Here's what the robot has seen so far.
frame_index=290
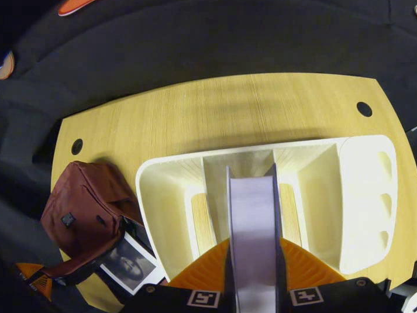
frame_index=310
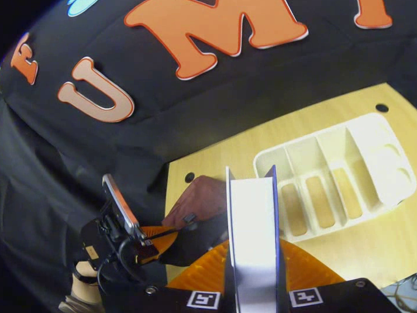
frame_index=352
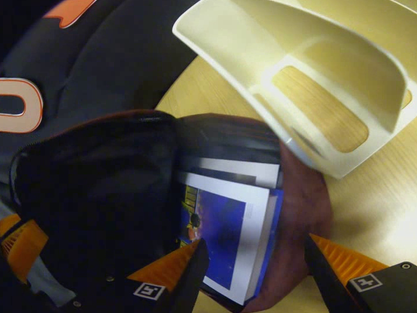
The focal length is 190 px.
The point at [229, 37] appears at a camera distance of 207 mm.
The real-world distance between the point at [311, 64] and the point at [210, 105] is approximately 217 mm.
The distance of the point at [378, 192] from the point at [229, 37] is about 290 mm.
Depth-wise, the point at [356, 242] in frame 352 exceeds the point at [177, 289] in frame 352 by 72 mm.
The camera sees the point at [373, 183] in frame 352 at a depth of 147 mm.
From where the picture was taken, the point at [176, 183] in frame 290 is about 315 mm away.
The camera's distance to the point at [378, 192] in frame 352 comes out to 140 mm.
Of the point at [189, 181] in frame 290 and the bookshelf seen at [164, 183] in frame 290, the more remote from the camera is the point at [189, 181] in frame 290.
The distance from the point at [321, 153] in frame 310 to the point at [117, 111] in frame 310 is 609 mm.
